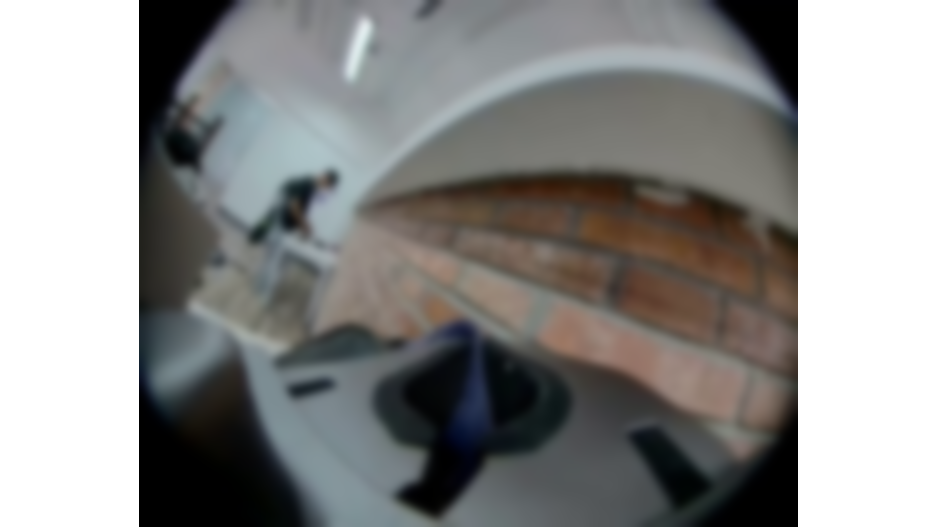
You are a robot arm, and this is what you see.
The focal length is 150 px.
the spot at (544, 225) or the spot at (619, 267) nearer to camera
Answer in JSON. {"value": "spot at (619, 267)"}
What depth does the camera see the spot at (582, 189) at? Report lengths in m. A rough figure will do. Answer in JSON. {"value_m": 0.17}
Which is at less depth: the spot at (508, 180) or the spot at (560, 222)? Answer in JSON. {"value": "spot at (560, 222)"}
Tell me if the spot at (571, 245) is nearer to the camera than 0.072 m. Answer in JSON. {"value": false}
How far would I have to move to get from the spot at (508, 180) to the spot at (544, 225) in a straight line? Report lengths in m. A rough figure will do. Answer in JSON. {"value_m": 0.13}
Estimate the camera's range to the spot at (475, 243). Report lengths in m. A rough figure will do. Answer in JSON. {"value_m": 0.24}
